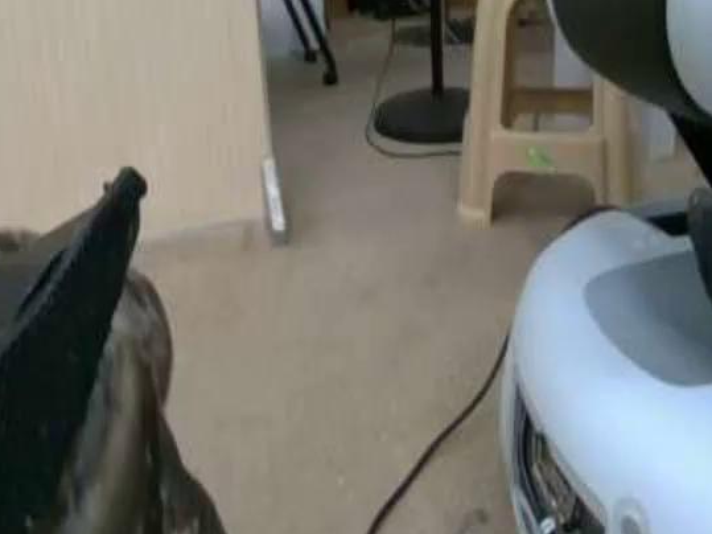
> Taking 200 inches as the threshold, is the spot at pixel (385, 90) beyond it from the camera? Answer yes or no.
No
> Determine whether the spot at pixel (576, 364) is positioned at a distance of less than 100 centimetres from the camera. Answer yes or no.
Yes
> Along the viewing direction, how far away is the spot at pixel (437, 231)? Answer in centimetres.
133.2 centimetres
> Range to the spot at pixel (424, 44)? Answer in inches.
113.4 inches
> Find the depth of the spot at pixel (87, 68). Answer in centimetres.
128.6 centimetres
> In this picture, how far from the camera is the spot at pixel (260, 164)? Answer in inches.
55.3 inches
